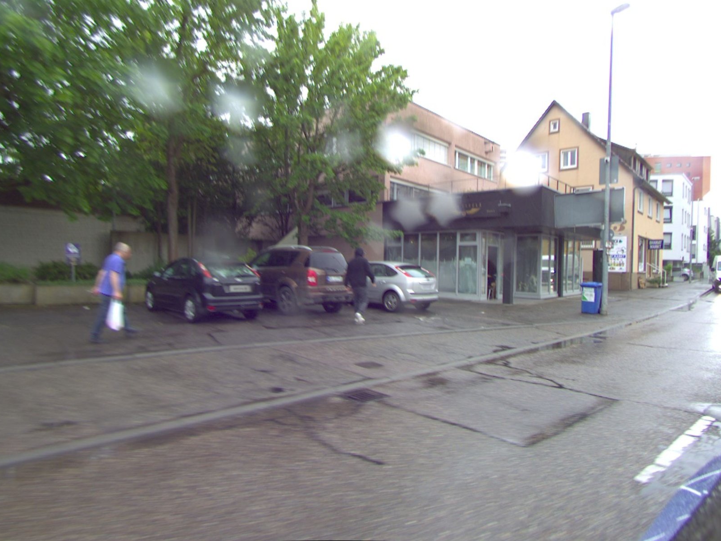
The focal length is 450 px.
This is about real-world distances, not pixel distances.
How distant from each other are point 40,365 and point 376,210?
15.4m

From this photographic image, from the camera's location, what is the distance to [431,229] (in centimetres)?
2025

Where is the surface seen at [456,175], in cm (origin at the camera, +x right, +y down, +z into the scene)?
(566, -544, 2682)

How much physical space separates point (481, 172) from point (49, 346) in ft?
90.1

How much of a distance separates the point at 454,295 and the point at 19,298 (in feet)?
50.4

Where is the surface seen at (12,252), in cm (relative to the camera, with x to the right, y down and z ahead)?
(-1295, -66, 1599)

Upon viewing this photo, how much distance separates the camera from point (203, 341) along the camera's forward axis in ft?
25.9

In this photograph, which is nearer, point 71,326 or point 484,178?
point 71,326

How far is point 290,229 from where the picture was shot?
21591mm

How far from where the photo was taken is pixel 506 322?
1238 cm

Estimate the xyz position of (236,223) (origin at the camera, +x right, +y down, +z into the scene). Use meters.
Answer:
(-7.57, -2.74, 26.88)

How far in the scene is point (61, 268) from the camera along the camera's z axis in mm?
14779

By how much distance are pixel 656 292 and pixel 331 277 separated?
2427cm

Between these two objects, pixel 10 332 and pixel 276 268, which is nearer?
pixel 10 332

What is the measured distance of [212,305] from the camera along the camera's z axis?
9.70 metres

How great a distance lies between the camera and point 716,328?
40.4ft

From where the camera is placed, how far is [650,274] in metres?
33.5

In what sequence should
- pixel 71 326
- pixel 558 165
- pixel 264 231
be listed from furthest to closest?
pixel 558 165 > pixel 264 231 > pixel 71 326

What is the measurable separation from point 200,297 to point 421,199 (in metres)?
12.7

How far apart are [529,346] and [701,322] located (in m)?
8.33

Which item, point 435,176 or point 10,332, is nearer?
point 10,332

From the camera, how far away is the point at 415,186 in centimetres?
2442

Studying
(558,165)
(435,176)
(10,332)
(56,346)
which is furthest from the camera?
(558,165)
